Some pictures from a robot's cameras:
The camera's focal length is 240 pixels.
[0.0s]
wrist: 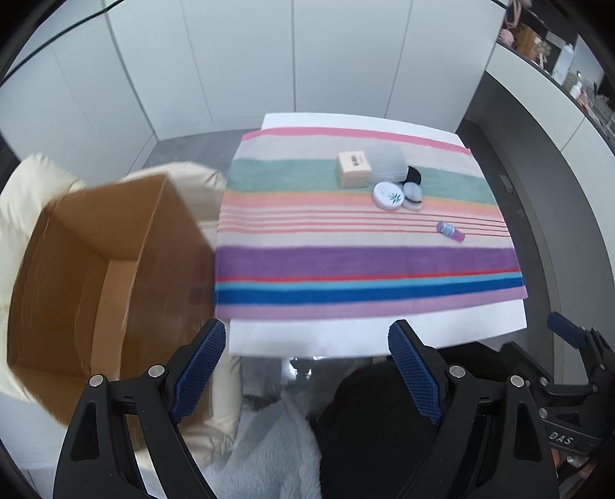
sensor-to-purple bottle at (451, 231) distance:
375 millimeters
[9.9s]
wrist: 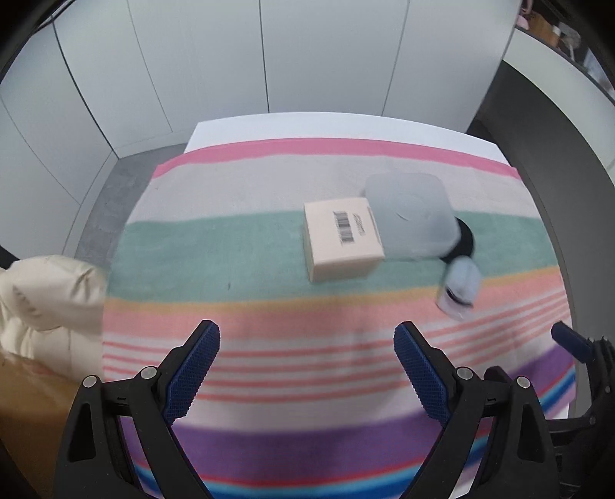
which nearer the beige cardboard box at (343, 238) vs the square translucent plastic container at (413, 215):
the beige cardboard box
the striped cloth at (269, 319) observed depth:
183 millimeters
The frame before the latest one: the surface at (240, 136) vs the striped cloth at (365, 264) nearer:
the striped cloth at (365, 264)
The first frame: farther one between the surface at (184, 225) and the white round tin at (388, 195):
the white round tin at (388, 195)
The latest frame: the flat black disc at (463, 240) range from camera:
201 millimeters
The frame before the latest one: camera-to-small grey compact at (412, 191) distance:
403 millimeters
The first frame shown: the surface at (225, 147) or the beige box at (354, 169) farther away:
the surface at (225, 147)
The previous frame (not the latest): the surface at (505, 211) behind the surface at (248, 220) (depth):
619 millimeters
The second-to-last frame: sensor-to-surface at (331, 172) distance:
440 millimeters
